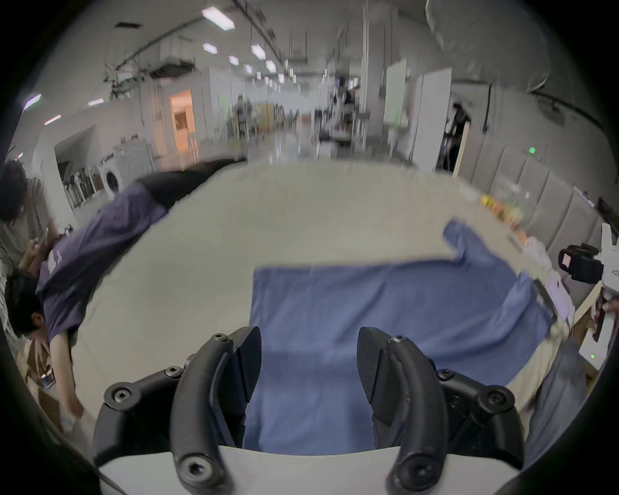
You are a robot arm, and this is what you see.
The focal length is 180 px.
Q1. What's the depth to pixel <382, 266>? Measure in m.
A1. 0.342

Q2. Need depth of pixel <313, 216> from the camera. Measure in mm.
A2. 476

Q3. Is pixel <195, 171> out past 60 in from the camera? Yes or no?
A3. no

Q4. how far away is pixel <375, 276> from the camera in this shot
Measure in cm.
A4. 32.2

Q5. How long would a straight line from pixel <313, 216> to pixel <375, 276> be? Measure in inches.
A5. 9.2

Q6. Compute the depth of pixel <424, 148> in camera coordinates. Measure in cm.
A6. 254.1

